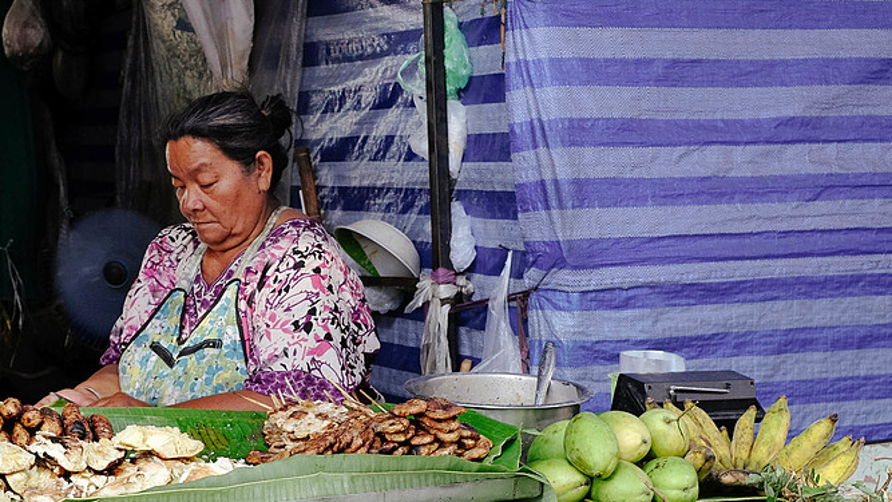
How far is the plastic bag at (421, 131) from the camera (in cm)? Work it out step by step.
Edges: (452, 99), (452, 177)
Physical size: about 25.8 cm
Size in pixels = 177 - 99 = 78 px
Focal length: about 1250 px
Distance = focal length * physical size / size in pixels = 1250 * 25.8 / 78 = 413.5 cm
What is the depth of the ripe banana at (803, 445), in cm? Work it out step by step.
Edges: (836, 414), (783, 468)
Physical size: about 18.1 cm
Size in pixels = sqrt((836 - 783)^2 + (468 - 414)^2) = 76 px
Distance = focal length * physical size / size in pixels = 1250 * 18.1 / 76 = 297.7 cm
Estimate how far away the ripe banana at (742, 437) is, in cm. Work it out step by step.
Edges: (752, 406), (734, 468)
Physical size: about 15.8 cm
Size in pixels = sqrt((752 - 734)^2 + (468 - 406)^2) = 65 px
Distance = focal length * physical size / size in pixels = 1250 * 15.8 / 65 = 303.8 cm
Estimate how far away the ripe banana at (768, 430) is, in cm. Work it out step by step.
Edges: (785, 396), (756, 471)
Physical size: about 19.2 cm
Size in pixels = sqrt((785 - 756)^2 + (471 - 396)^2) = 80 px
Distance = focal length * physical size / size in pixels = 1250 * 19.2 / 80 = 300.0 cm
